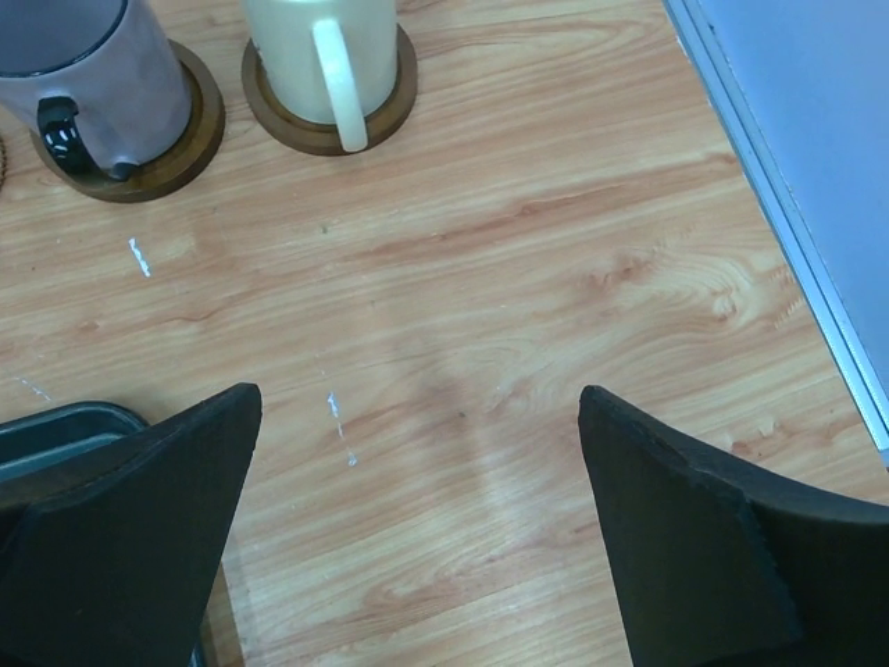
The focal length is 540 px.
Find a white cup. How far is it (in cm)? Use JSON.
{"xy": [328, 52], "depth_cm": 24.5}
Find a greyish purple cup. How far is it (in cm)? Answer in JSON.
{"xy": [90, 70], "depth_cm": 23.7}
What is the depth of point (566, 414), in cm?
30.4
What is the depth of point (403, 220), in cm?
32.6
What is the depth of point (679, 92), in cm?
35.9
